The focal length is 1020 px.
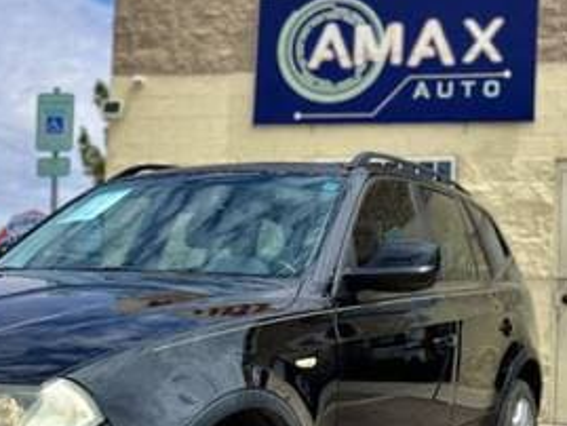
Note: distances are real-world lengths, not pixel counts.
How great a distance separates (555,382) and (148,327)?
23.7ft

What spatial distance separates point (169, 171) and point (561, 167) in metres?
5.95

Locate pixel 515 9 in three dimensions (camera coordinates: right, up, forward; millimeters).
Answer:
(2117, 1859, 9763)

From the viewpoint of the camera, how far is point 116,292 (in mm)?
3181

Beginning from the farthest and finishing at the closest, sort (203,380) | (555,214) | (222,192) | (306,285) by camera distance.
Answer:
(555,214), (222,192), (306,285), (203,380)

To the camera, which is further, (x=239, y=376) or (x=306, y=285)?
(x=306, y=285)

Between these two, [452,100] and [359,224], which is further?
[452,100]

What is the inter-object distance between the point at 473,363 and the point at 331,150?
5624mm

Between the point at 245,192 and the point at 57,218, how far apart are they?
950 millimetres

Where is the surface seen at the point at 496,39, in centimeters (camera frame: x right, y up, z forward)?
(194, 159, 973)

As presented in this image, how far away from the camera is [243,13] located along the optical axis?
34.1ft

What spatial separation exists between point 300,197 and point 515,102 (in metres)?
6.17

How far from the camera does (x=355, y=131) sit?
9950 millimetres

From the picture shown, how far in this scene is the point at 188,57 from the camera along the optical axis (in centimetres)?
1043

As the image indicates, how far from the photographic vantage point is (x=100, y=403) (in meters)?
2.37

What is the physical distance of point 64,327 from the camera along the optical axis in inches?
105

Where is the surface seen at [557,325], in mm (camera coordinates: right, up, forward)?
(2443, -1016, 9340)

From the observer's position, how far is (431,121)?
981 cm

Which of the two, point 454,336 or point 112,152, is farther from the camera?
point 112,152

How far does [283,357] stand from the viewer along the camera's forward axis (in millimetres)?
2990

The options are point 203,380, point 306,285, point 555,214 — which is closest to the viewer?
point 203,380

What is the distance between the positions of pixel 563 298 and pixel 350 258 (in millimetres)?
6155

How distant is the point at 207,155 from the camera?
33.8 feet
